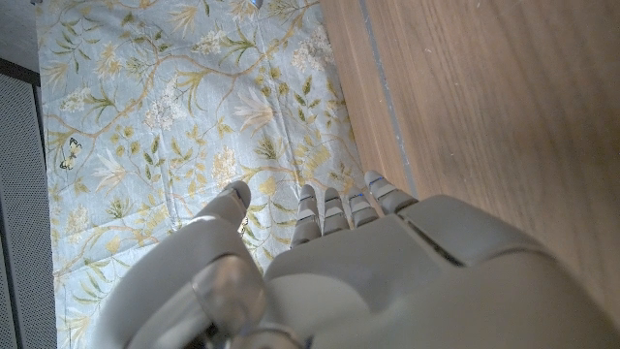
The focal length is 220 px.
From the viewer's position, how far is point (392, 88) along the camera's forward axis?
10.37 inches

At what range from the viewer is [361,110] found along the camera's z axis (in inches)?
16.49

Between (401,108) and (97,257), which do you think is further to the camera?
(97,257)

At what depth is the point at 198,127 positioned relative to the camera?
22.02 inches

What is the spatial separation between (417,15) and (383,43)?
80 millimetres

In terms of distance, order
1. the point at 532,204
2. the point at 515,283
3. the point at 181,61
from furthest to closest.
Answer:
the point at 181,61
the point at 532,204
the point at 515,283

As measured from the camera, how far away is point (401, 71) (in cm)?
23.4

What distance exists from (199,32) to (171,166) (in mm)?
356

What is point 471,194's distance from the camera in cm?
17.2

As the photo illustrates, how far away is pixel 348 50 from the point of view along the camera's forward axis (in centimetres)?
41.5

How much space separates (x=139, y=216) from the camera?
55.4 centimetres

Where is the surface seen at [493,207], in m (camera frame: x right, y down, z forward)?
(0.132, 0.018, 0.152)

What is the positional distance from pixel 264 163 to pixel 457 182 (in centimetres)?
39.8

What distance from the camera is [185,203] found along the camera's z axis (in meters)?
0.545

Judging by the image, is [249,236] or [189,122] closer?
[249,236]

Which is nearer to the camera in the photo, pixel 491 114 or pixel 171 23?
pixel 491 114

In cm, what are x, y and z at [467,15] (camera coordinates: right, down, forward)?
(10.2, -9.5, 13.5)

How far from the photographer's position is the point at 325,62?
0.553 meters

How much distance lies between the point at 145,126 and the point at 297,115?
421 mm

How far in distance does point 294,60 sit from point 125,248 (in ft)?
2.021

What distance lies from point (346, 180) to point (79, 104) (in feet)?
2.593

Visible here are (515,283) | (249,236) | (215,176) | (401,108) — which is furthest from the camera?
(215,176)

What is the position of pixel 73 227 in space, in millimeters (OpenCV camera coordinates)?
(-617, 116, 573)
